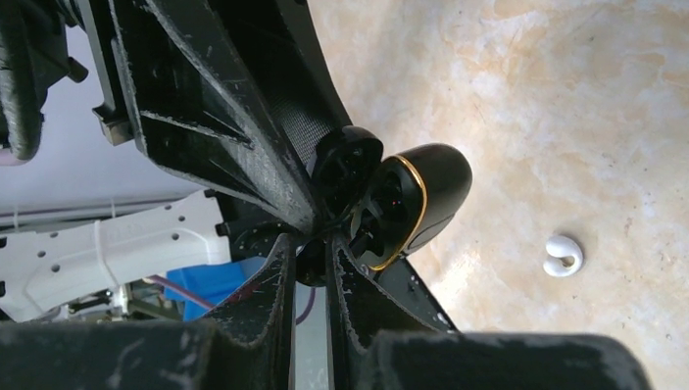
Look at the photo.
From the viewpoint of this photo, pixel (375, 212) is 14.5 cm away.
From the viewpoint of this photo, pixel (426, 63) is 37.6 cm away.
From the viewpoint of this photo, pixel (290, 246) is 12.4 cm away.
From the viewpoint of this photo, pixel (466, 253) is 36.1 cm away.
From the viewpoint of this photo, pixel (662, 87) is 23.4 cm away.
From the viewpoint of this photo, pixel (142, 73) is 14.5 cm away.
In this image, the depth of pixel (443, 73) is roughly 36.2 cm.
